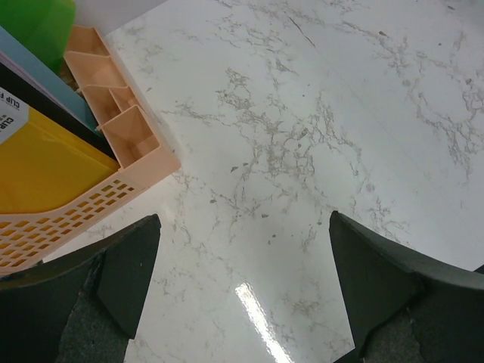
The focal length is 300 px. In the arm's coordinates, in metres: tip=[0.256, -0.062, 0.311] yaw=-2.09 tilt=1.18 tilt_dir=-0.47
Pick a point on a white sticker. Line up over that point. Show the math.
White sticker: pixel (13, 110)
Going straight down, the gripper lands at: (274, 254)
Offset right in the image ≈ -0.214 m
Offset up in the image ≈ 0.114 m
Image right, in the arm's axes = (cos(yaw), sin(yaw)) = (cos(-2.09), sin(-2.09)) = (-0.496, -0.868)
Image up, in the arm's axes = (-sin(yaw), cos(yaw)) = (0.868, -0.496)
Move = offset right × image right + offset up × image up = -0.214 × (-0.496, -0.868) + 0.114 × (0.868, -0.496) = (0.205, 0.129) m
Goal = tip + move = (0.256, -0.062) + (0.205, 0.129) = (0.461, 0.067) m
Length of the move = √(0.205² + 0.129²) = 0.242 m
Lined up to begin with (within 0.02 m)? 0.242 ≥ 0.02, so no
